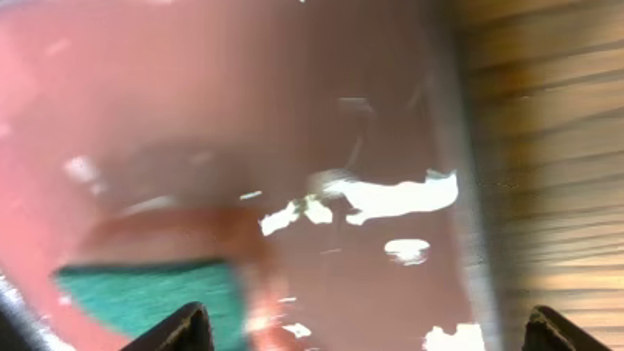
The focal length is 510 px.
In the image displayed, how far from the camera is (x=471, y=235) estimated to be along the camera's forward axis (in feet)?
0.45

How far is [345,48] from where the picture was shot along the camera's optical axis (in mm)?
112

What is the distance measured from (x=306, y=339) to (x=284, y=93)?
0.10 m

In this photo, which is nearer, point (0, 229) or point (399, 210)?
point (399, 210)

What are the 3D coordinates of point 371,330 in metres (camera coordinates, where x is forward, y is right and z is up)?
(0.172, 0.021, -0.052)

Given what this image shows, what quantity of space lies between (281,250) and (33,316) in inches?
4.26

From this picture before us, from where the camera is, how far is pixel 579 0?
0.325 feet

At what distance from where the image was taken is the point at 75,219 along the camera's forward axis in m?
0.17

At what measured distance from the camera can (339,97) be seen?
0.12m

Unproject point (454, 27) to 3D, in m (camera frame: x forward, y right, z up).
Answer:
(0.108, 0.032, 0.033)

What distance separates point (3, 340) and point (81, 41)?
0.13 meters

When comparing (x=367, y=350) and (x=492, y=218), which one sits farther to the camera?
(x=367, y=350)

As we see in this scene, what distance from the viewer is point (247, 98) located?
0.414 ft

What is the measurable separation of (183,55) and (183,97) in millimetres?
12

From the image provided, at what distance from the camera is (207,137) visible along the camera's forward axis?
0.448 feet

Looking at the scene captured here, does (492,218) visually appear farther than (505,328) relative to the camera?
No

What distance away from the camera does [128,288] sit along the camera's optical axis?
139 millimetres
